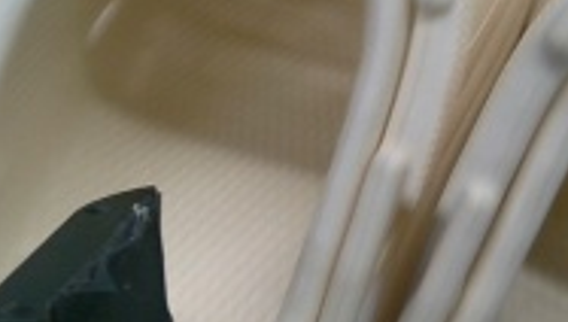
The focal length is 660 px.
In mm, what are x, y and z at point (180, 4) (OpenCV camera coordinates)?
(-28, -43, 186)

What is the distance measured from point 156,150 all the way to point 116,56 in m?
0.026

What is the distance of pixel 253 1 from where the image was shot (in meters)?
0.191

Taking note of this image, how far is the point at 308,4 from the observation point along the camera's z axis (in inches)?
7.44

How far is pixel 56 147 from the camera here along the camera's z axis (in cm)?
15.9

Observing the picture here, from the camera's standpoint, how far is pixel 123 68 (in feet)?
0.574

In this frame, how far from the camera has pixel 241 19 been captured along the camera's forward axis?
0.190 metres

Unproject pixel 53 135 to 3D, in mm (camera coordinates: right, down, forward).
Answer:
(-53, -6, 158)

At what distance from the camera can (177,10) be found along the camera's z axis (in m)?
0.186

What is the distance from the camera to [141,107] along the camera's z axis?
0.579 ft

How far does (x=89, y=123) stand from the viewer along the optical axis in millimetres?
166

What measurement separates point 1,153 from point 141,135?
0.042 metres

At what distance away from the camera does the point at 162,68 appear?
18.1cm

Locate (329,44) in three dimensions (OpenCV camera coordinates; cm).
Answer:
(1.3, -3.2, 18.3)
